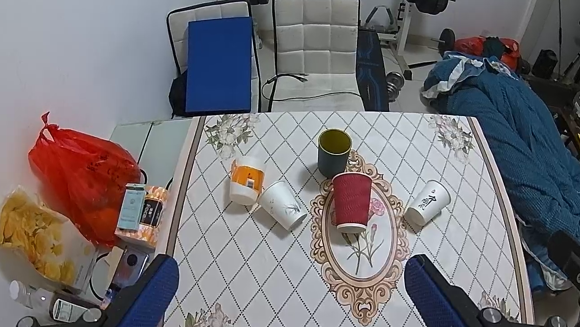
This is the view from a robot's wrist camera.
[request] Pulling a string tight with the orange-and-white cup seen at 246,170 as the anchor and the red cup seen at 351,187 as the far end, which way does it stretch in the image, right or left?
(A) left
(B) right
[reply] B
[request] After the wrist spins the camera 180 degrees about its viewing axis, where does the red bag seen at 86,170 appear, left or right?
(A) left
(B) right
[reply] B
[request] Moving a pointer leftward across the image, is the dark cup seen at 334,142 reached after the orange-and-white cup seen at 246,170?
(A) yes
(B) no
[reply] B
